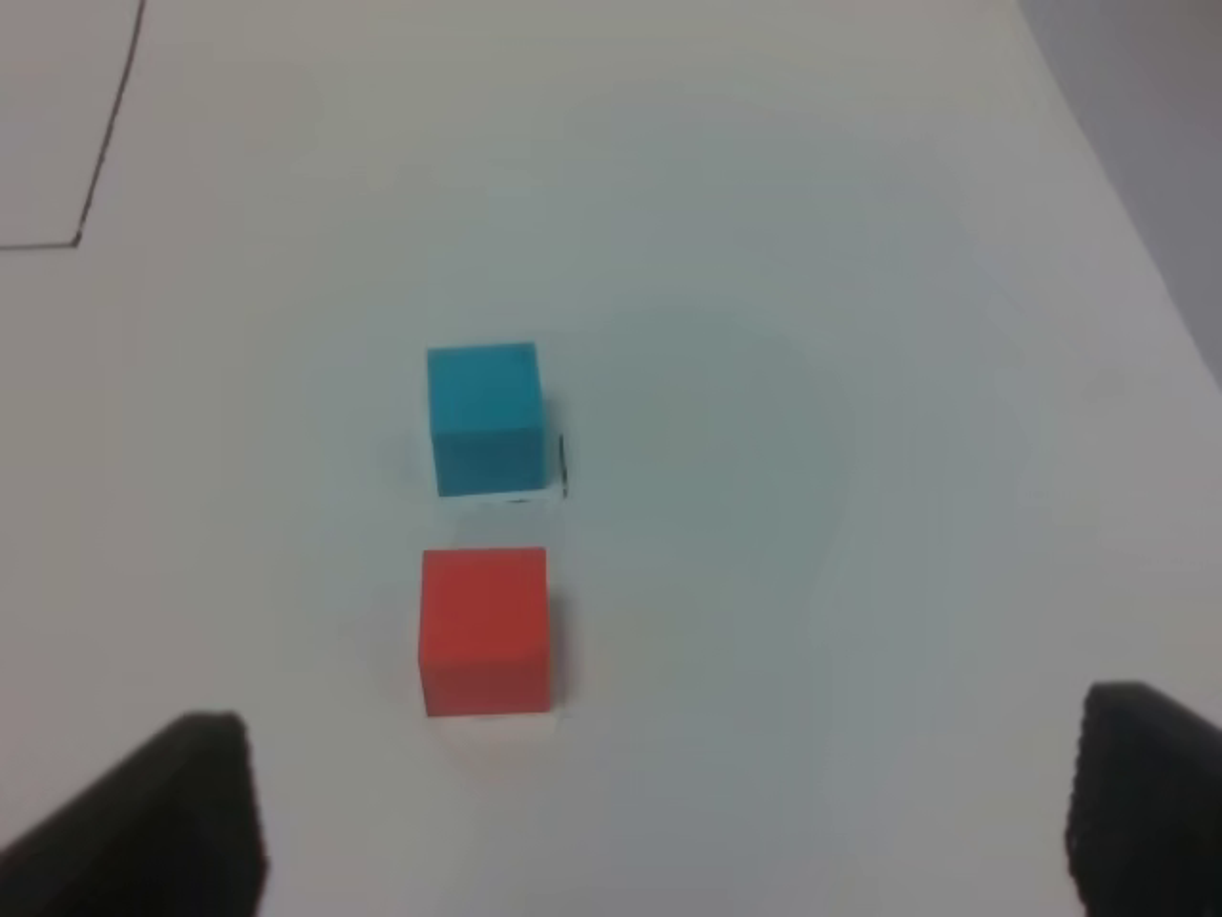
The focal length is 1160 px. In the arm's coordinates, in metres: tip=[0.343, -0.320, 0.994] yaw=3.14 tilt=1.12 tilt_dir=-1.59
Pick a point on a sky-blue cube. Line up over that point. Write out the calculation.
Sky-blue cube: at (480, 415)
Spot straight below the gripper: below the image
Error right in the image: about -0.032 m
Error up in the image: about 0.221 m
Image right, in the arm's axes = (cos(yaw), sin(yaw)) = (cos(3.14), sin(3.14)) = (-1.000, 0.002)
Image up, in the arm's axes = (-sin(yaw), cos(yaw)) = (-0.002, -1.000)
Move = error right * image right + error up * image up = -0.032 * (-1.000, 0.002) + 0.221 * (-0.002, -1.000) = (0.032, -0.221) m
New position = tip + move = (0.343, -0.320) + (0.032, -0.221) = (0.375, -0.541) m
Distance to move = sqrt(0.032^2 + (-0.221)^2) = 0.223 m
Lined up to begin with (within 0.02 m)? 0.223 >= 0.02, so no
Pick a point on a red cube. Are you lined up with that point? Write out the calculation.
Red cube: at (484, 627)
Spot straight below the gripper: below the image
Error right in the image: about -0.026 m
Error up in the image: about 0.136 m
Image right, in the arm's axes = (cos(yaw), sin(yaw)) = (cos(3.14), sin(3.14)) = (-1.000, 0.002)
Image up, in the arm's axes = (-sin(yaw), cos(yaw)) = (-0.002, -1.000)
Move = error right * image right + error up * image up = -0.026 * (-1.000, 0.002) + 0.136 * (-0.002, -1.000) = (0.026, -0.136) m
New position = tip + move = (0.343, -0.320) + (0.026, -0.136) = (0.369, -0.456) m
Distance to move = sqrt(0.026^2 + (-0.136)^2) = 0.138 m
Lined up (within 0.02 m)? 0.138 >= 0.02, so no
